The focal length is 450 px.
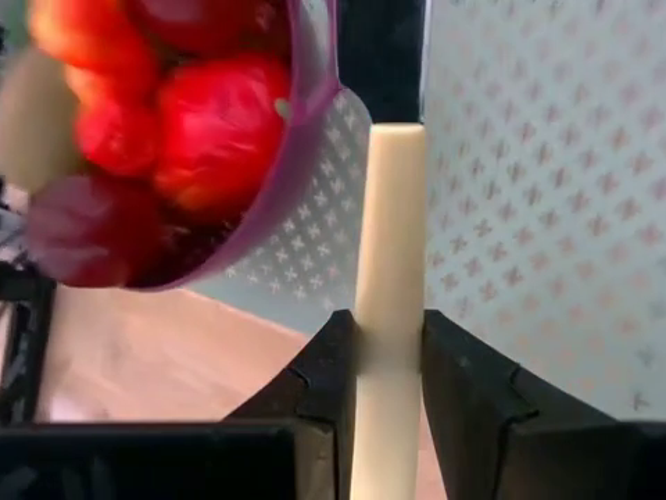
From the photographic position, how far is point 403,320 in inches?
4.00

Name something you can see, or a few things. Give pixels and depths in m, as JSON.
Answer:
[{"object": "slim pale-yellow stick", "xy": [389, 278], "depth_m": 0.101}]

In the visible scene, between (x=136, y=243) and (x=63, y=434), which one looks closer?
(x=63, y=434)

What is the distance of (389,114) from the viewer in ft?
0.32

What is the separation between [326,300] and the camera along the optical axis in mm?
217

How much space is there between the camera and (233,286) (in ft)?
0.82

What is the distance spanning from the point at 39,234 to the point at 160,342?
14.53 inches

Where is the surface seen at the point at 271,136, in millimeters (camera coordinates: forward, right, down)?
(155, -21, -39)

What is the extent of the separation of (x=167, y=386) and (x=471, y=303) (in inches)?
16.50

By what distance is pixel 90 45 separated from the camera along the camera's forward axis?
152mm

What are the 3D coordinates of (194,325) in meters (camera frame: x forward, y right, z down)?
(0.480, -0.147, 0.081)

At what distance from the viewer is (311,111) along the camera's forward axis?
14.7cm

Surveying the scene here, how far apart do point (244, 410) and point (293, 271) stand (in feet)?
0.55

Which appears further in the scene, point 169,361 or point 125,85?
point 169,361

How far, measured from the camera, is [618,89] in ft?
0.52

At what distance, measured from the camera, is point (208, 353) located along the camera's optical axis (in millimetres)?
467

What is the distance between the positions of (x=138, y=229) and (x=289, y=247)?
0.08 meters

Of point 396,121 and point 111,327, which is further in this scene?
point 111,327
